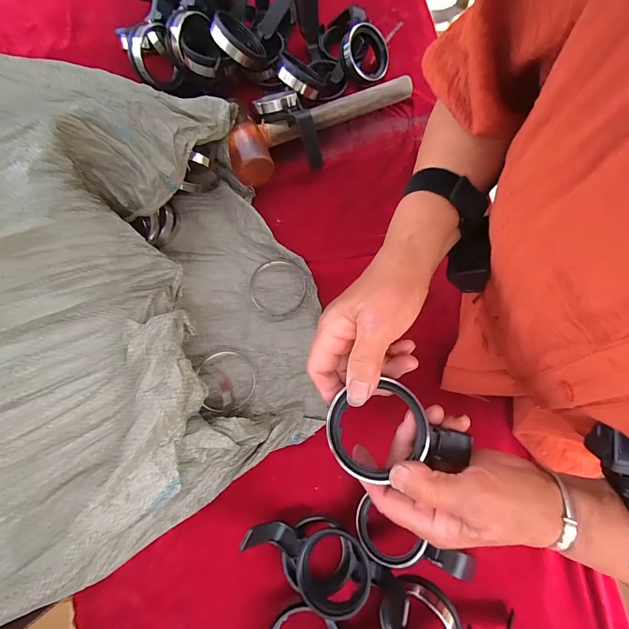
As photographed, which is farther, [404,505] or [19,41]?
[19,41]

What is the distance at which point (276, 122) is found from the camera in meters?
0.469

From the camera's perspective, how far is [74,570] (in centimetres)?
27.5

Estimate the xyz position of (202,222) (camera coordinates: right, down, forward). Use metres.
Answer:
(-0.154, -0.127, 0.467)

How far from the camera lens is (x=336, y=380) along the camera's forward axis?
0.869 feet

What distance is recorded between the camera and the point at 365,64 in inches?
21.18

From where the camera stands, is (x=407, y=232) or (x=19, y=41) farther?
(x=19, y=41)

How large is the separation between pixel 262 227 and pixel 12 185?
25.0 cm

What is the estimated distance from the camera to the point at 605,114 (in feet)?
0.508

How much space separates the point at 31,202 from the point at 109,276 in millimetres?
87

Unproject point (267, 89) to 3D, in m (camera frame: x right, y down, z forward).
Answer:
(-0.071, -0.339, 0.514)

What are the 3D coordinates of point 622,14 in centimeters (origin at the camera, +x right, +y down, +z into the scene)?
(12.8, -12.4, 14.1)

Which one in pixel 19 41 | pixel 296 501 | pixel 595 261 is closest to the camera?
pixel 595 261

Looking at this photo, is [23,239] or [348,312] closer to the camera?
[348,312]

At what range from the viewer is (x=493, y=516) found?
0.200m

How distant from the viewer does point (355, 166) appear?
0.492 meters

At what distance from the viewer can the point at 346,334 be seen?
248mm

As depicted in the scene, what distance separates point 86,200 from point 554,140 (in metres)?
0.378

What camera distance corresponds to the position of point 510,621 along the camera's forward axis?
1.146 feet

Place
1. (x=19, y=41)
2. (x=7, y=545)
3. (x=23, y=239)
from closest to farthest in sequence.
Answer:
(x=7, y=545) → (x=23, y=239) → (x=19, y=41)

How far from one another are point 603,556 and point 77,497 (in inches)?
14.74

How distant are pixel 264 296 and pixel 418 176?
24.3cm

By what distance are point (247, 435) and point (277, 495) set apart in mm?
82
